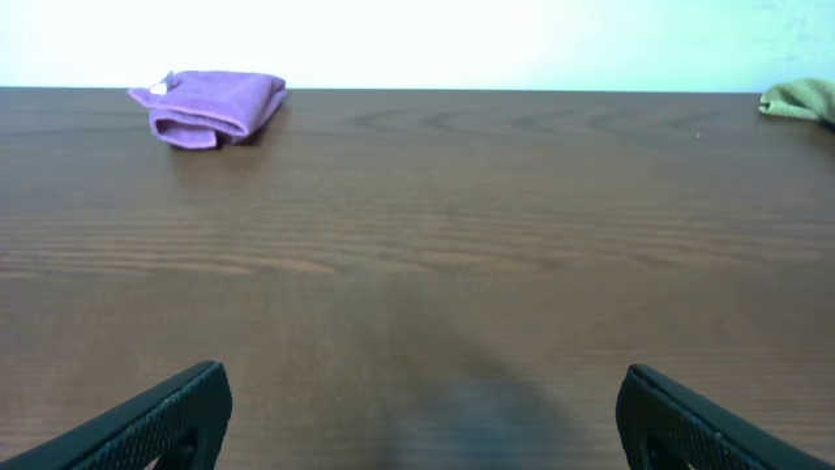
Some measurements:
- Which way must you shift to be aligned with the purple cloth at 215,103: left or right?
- left
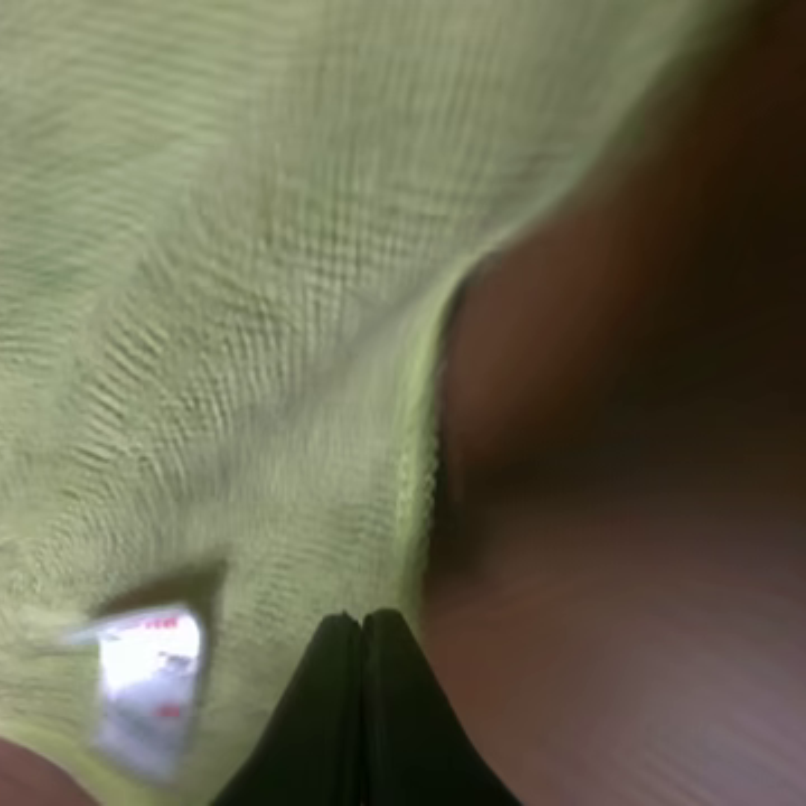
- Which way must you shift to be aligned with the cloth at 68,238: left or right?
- left
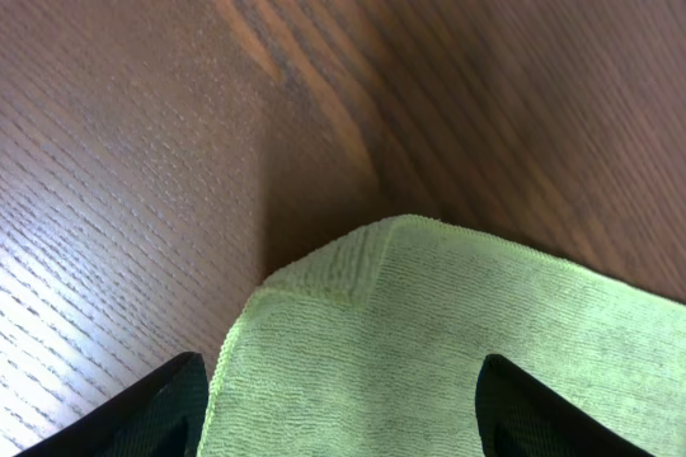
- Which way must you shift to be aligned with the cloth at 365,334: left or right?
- right
